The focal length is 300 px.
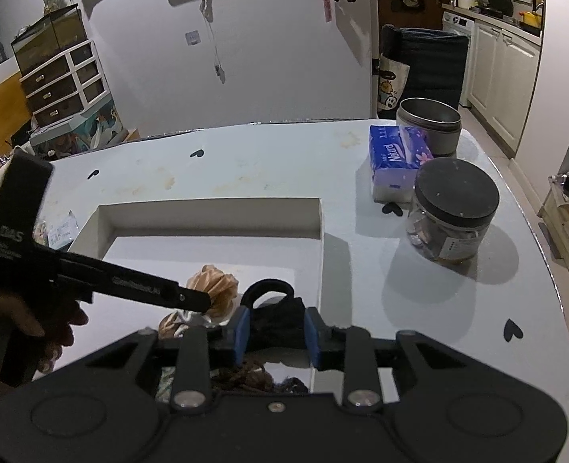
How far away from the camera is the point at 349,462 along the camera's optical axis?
0.041 metres

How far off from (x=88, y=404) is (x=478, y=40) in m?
2.636

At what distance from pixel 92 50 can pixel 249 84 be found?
740 millimetres

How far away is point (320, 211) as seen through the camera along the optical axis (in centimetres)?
32.1

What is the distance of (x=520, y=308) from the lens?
24.0 cm

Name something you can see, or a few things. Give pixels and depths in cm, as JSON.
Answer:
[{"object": "bow", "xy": [213, 282], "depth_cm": 27.3}, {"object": "blue tissue pack", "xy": [393, 162], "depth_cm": 33.6}, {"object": "metal tin", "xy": [429, 124], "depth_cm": 38.9}, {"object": "black-lidded jar", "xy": [453, 218], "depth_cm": 25.1}]

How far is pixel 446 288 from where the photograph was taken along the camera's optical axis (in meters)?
0.275

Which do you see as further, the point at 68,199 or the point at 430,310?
the point at 68,199

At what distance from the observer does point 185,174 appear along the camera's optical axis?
0.475 m

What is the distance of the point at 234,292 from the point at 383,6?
121.33 inches

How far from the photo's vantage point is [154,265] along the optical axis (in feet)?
1.126

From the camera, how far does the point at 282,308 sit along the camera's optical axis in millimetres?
254

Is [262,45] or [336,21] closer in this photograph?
[336,21]

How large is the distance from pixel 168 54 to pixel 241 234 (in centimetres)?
104.4

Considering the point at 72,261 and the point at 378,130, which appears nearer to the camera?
the point at 72,261

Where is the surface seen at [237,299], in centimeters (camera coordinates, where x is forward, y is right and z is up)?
(29.6, -4.8, -6.9)

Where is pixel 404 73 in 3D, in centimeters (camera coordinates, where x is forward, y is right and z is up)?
(98.5, 47.5, 62.2)

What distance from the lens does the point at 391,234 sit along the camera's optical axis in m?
0.335
